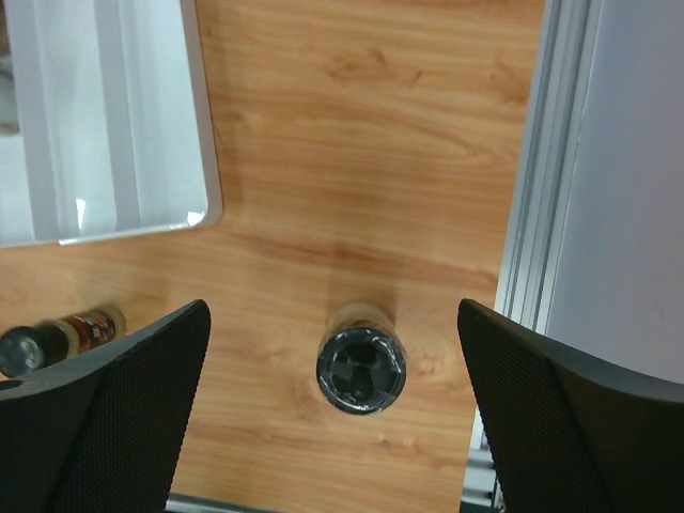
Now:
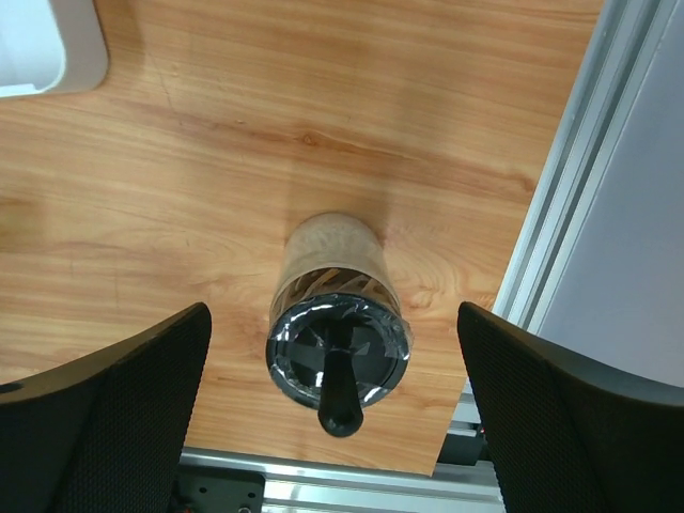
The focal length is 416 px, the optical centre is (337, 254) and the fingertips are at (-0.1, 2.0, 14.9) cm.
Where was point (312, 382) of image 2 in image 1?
[345, 390]
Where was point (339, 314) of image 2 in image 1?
[361, 340]
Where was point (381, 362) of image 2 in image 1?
[389, 375]
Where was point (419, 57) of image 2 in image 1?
[408, 201]
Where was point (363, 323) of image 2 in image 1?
[376, 347]
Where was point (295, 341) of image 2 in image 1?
[335, 360]
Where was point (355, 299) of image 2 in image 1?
[370, 331]
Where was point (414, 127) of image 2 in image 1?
[410, 243]
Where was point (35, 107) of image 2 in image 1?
[174, 237]
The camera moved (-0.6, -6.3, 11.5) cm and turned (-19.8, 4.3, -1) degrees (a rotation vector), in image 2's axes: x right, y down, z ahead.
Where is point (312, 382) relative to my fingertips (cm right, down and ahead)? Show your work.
Same point in image 1: (345, 390)
Lens distortion: small
Corrected for the turn = (345, 390) rotated by (19.8, -4.3, 1) degrees = (313, 242)
Shift in y = 242 - 382 = -140 px
Pixels from centre = 242 - 254 = -12 px
Depth = (focal length · move down - pixels from centre · move ahead) / shift = (416 · (-6.3) - (-12) · 11.5) / (-140) = (-2620.8 - (-138)) / (-140) = -2482.8 / (-140) = 17.7 cm
Right of the camera = (x - centre x) · depth / focal length = (312 - 337) · 17.7 / 416 = -1.1 cm
Down from the camera = (y - centre y) · depth / focal length = (382 - 254) · 17.7 / 416 = 5.4 cm
Offset = (right, down, depth) - fingertips = (-1.1, 5.4, 17.7) - (-0.1, 2.0, 14.9) = (-1.0, 3.4, 2.8) cm
Would the fingertips close on that exact spot? no
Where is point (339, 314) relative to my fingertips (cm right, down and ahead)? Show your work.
Same point in image 1: (361, 340)
Lens distortion: small
Corrected for the turn = (361, 340) rotated by (19.8, -4.3, 1) degrees = (329, 195)
Shift in y = 195 - 314 = -119 px
Pixels from centre = 195 - 254 = -59 px
Depth = (focal length · move down - pixels from centre · move ahead) / shift = (416 · (-6.3) - (-59) · 11.5) / (-119) = (-2620.8 - (-678.5)) / (-119) = -1942.3 / (-119) = 16.3 cm
Right of the camera = (x - centre x) · depth / focal length = (339 - 337) · 16.3 / 416 = 0.1 cm
Down from the camera = (y - centre y) · depth / focal length = (314 - 254) · 16.3 / 416 = 2.4 cm
Offset = (right, down, depth) - fingertips = (0.1, 2.4, 16.3) - (-0.1, 2.0, 14.9) = (0.2, 0.4, 1.4) cm
Would the fingertips close on that exact spot? maybe
